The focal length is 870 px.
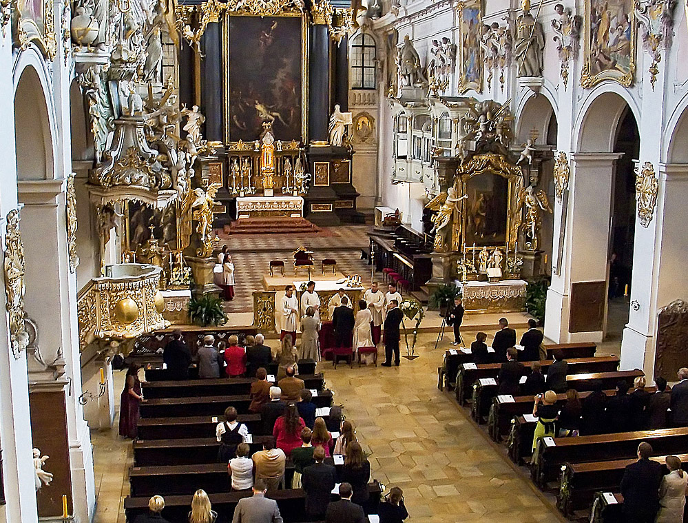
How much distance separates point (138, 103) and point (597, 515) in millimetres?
10023

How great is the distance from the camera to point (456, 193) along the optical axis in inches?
835

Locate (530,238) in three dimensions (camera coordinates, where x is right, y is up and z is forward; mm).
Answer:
(4566, 573, 21297)

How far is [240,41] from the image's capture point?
33.8 m

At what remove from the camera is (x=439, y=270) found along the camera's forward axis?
21.6m

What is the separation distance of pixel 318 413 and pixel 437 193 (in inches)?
509

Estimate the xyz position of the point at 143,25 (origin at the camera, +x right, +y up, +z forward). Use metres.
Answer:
(-4.52, 5.31, 19.62)

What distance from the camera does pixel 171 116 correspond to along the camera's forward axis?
1814 centimetres

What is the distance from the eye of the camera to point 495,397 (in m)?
13.4

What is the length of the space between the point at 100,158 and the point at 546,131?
11724 millimetres

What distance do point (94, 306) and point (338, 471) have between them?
4778 millimetres

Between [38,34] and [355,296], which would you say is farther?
[355,296]

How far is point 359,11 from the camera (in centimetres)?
3400

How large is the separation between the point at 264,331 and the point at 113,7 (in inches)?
318

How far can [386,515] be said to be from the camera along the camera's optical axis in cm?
883

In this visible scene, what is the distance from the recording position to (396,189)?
105ft

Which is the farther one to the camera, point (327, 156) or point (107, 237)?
point (327, 156)

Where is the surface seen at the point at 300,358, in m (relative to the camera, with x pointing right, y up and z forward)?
(-0.84, -1.88, 16.86)

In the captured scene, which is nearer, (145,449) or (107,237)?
(145,449)

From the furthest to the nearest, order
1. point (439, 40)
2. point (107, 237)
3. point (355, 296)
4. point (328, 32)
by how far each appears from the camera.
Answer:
point (328, 32), point (439, 40), point (355, 296), point (107, 237)

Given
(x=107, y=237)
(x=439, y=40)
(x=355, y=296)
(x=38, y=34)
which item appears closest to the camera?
(x=38, y=34)

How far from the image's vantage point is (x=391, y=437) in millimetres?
13703

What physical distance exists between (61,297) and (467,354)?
25.8ft
